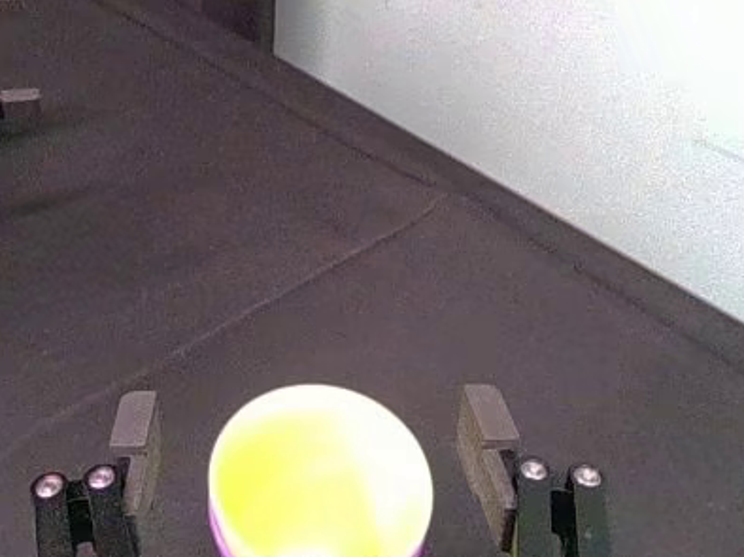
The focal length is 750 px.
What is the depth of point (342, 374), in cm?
36.0
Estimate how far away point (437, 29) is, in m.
0.849
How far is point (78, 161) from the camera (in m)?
0.508
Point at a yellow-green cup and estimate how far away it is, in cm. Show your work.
Pixel: (333, 450)
Endpoints: (208, 483), (428, 471)
Apparent size = √((428 − 208)² + (483 − 471)²) = 220 px
Physical size ≈ 6.5 cm
Depth = focal length × physical size / apparent size = 750 × 6.5 / 220 = 22.2 cm
